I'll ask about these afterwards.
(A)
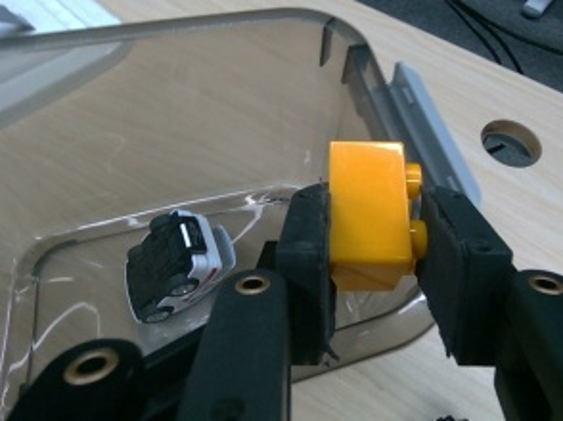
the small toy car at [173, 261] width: 4.5 cm
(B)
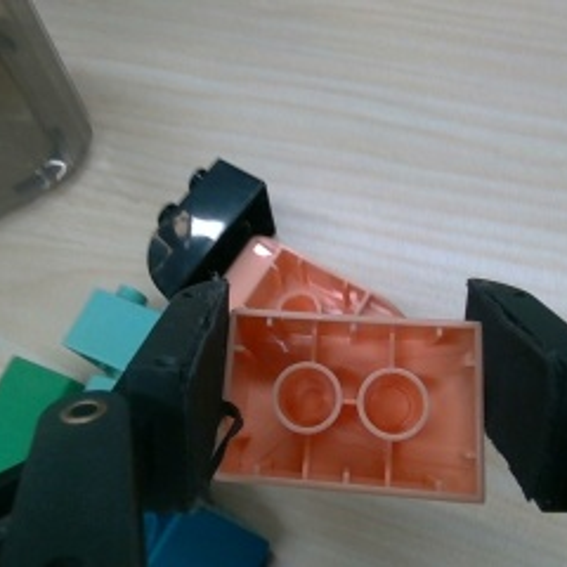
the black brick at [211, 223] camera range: 15.7 cm
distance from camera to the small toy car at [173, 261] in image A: 21.1 cm
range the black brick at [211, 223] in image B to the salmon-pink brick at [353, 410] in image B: 8.8 cm
